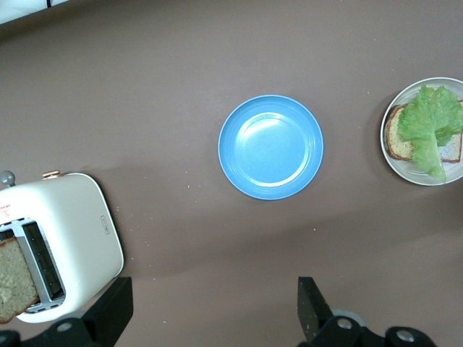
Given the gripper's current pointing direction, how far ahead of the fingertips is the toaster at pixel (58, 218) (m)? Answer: 0.269 metres
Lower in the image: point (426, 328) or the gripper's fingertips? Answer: point (426, 328)
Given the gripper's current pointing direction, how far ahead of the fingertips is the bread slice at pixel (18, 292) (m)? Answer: 0.239 metres
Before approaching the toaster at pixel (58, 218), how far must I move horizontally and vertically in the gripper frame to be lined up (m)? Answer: 0.264 metres left, 0.027 metres down
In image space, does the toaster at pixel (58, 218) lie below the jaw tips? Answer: no
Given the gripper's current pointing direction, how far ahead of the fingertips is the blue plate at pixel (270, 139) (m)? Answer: 0.393 metres
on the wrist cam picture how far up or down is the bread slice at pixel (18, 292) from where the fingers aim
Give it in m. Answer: 0.132 metres down
